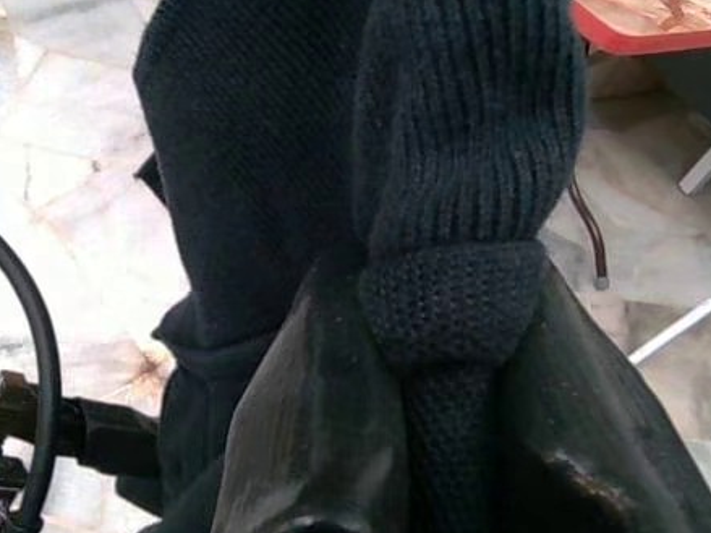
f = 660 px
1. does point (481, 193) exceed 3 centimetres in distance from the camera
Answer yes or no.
yes
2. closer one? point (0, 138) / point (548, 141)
That's point (548, 141).
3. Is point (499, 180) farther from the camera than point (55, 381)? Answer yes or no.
no
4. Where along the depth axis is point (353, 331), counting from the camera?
I'd say 6.5 centimetres.
